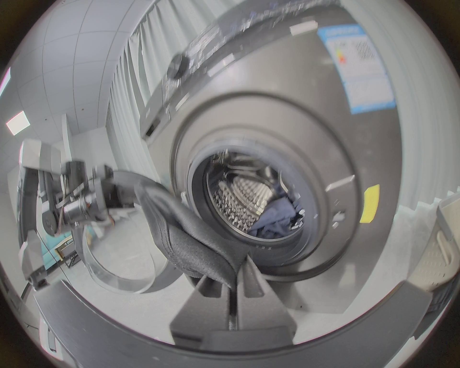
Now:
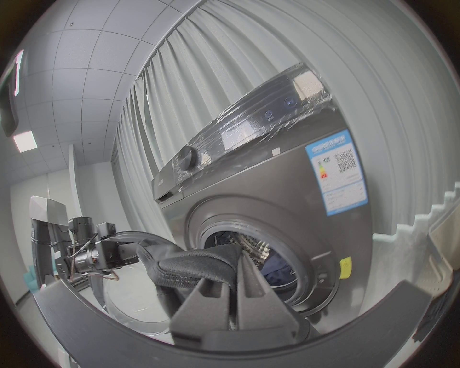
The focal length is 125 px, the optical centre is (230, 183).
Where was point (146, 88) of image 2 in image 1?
[141, 43]
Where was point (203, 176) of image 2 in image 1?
[193, 81]
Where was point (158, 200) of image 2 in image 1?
[145, 136]
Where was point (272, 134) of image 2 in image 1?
[277, 20]
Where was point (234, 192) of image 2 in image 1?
[230, 90]
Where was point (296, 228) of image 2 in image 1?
[311, 133]
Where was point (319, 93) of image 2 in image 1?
out of view
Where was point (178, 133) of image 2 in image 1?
hidden
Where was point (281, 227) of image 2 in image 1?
[291, 134]
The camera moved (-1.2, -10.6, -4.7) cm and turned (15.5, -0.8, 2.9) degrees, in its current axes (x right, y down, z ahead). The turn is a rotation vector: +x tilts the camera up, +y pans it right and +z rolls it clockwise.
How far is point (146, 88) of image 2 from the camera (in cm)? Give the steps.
Same point in image 1: (141, 43)
Lens distortion: too large to triangulate
Depth ≈ 118.7 cm
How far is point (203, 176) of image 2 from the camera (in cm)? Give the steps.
Same point in image 1: (193, 81)
Lens distortion: too large to triangulate
Depth ≈ 26.8 cm
